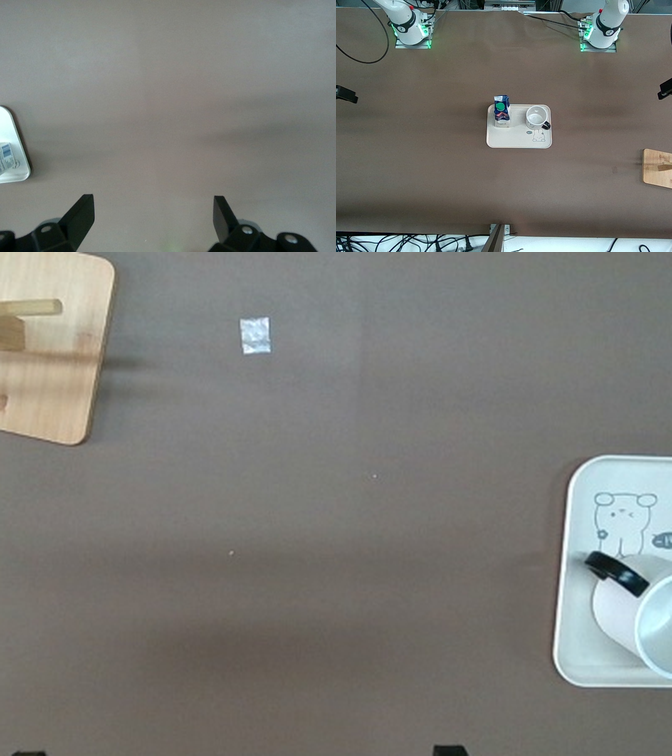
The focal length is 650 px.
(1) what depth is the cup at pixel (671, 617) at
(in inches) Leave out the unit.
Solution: 24.6
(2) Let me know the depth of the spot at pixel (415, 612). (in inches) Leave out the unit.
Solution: 24.0
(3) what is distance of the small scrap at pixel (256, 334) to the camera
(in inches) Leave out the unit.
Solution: 22.2
